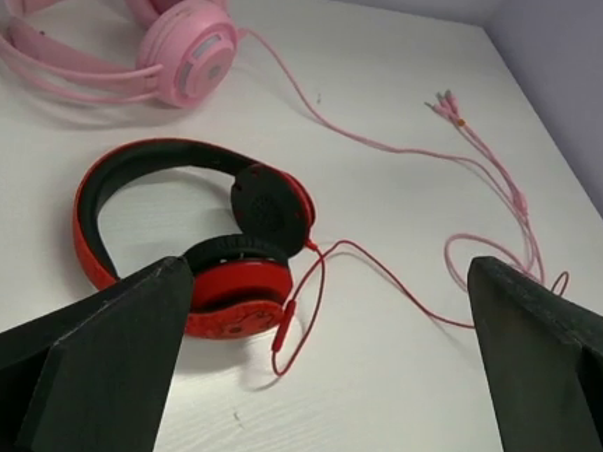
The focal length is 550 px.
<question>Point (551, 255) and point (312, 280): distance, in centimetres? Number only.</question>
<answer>38</answer>
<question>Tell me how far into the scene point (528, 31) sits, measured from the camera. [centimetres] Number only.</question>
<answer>90</answer>
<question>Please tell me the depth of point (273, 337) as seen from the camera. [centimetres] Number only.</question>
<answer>47</answer>
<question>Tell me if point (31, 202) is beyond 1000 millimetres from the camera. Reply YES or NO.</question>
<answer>NO</answer>
